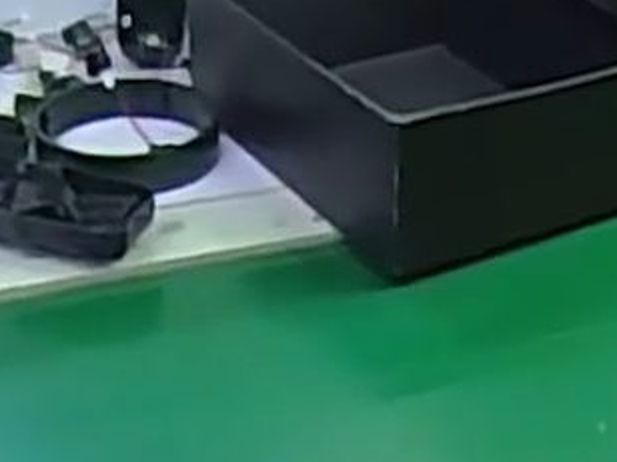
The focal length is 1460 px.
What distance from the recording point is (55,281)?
28.35 inches

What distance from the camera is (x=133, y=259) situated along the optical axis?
731 mm

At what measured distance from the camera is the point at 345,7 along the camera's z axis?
2.955 ft

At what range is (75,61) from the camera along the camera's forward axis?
908mm

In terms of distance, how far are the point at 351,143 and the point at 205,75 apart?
0.557 ft

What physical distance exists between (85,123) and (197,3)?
0.094 m

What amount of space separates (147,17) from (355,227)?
0.863 feet

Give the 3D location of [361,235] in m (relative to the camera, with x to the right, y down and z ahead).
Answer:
(0.027, 0.002, 0.736)

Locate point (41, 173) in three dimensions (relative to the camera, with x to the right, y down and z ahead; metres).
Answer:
(-0.138, -0.030, 0.775)

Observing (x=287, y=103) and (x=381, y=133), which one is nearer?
(x=381, y=133)

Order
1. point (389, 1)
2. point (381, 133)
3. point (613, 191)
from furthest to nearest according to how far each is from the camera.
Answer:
point (389, 1)
point (613, 191)
point (381, 133)

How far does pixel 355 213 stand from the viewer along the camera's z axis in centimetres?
74.0

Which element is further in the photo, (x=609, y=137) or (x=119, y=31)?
(x=119, y=31)

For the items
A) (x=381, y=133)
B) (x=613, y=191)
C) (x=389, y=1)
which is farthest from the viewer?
(x=389, y=1)

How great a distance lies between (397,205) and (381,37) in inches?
9.21

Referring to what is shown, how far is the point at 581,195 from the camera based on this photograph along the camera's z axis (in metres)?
0.760

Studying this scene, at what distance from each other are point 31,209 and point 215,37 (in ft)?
0.518

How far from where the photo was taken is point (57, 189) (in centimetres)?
76.1

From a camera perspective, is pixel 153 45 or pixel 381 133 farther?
pixel 153 45

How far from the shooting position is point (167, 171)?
31.31 inches

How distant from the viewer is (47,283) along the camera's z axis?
2.354 feet

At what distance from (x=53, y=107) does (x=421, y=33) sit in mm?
229

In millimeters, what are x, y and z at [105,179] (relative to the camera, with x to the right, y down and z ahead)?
(-106, -27, 784)
